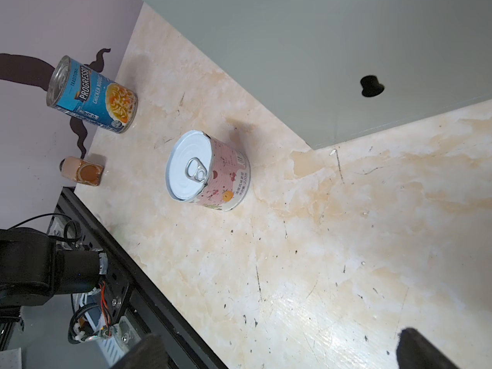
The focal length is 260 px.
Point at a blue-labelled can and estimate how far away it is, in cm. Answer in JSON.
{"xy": [83, 94], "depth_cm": 42.8}
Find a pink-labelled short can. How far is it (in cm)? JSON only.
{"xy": [207, 176], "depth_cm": 25.7}
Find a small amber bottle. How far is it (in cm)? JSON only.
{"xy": [78, 170], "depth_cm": 49.2}
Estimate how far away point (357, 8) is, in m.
0.12
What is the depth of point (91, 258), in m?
0.41
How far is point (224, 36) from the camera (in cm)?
13.4
